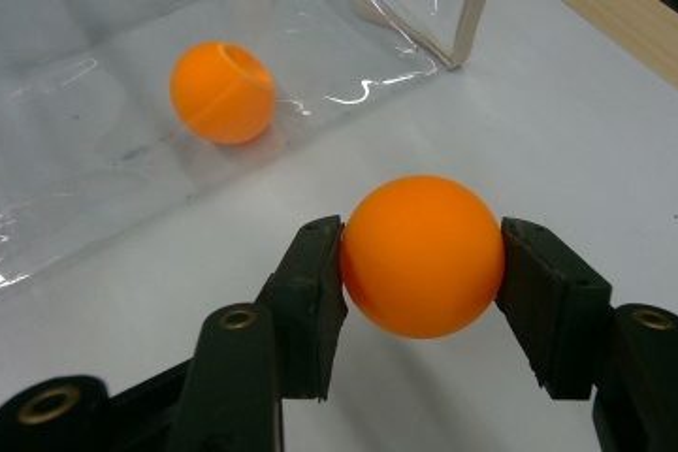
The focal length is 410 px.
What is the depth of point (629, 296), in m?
0.168
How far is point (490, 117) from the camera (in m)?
0.204
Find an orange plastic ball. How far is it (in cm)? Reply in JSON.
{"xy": [422, 249], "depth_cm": 7.8}
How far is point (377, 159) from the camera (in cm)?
18.7
